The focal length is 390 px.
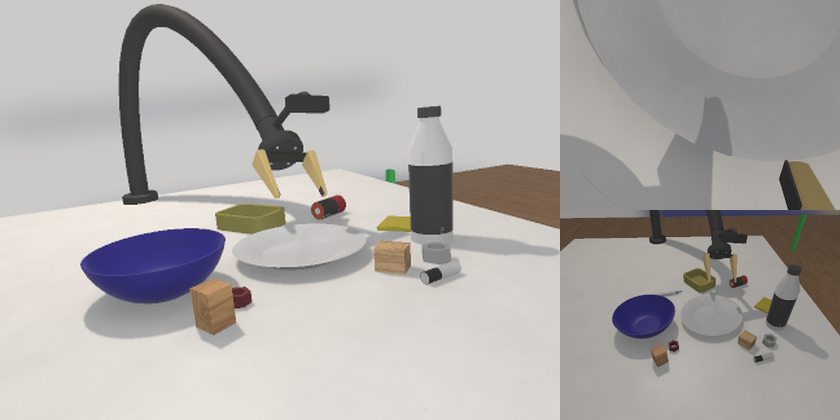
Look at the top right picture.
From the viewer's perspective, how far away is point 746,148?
18.3cm

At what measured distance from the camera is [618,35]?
176 mm

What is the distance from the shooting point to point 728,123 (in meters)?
0.186

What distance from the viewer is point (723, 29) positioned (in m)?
0.201

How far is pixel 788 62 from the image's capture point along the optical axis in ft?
0.683

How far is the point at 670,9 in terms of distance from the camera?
0.640 feet

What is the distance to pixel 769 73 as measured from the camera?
20.5cm

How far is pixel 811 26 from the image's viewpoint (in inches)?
8.42
